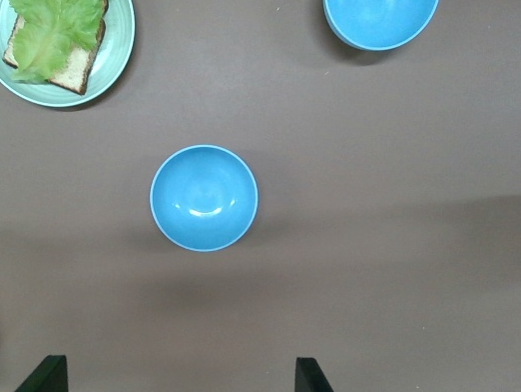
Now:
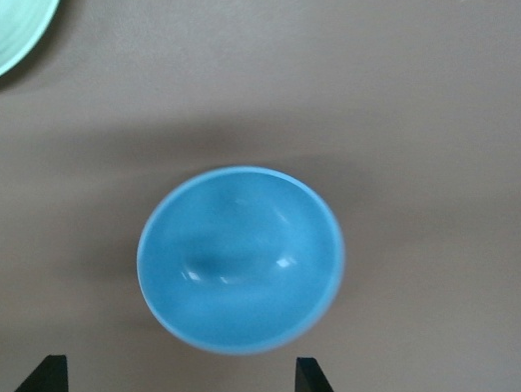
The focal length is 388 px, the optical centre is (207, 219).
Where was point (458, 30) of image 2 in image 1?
[324, 87]
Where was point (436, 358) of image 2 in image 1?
[333, 285]
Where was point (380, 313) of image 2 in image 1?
[294, 250]
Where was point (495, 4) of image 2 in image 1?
[341, 76]
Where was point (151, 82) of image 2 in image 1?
[165, 107]
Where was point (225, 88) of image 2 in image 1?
[203, 111]
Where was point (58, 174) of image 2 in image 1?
[112, 152]
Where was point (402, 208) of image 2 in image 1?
[303, 183]
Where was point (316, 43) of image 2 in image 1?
[250, 91]
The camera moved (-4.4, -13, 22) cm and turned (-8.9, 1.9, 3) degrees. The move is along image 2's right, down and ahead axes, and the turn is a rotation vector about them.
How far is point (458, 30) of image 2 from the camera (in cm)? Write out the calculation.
Same point in image 1: (324, 87)
Lens distortion: small
Without the rotation = (324, 87) rotated by (8.9, -1.9, -3) degrees = (309, 11)
Disparity in x = 309 - 458 = -149 px
Pixels from centre = 309 - 207 = 102 px
Depth = (focal length * move right - pixels from centre * move ahead) / disparity = (388 * (-4.4) - 102 * 22) / (-149) = (-1707.2 - 2244) / (-149) = -3951.2 / (-149) = 26.5 cm
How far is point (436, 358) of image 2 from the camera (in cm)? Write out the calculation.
Same point in image 1: (333, 285)
Lens distortion: small
Without the rotation = (333, 285) rotated by (8.9, -1.9, -3) degrees = (319, 218)
Disparity in y = 218 - 358 = -140 px
Pixels from centre = 218 - 219 = -1 px
Depth = (focal length * move down - pixels from centre * move ahead) / disparity = (388 * (-13) - (-1) * 22) / (-140) = (-5044 - (-22)) / (-140) = -5022 / (-140) = 35.9 cm
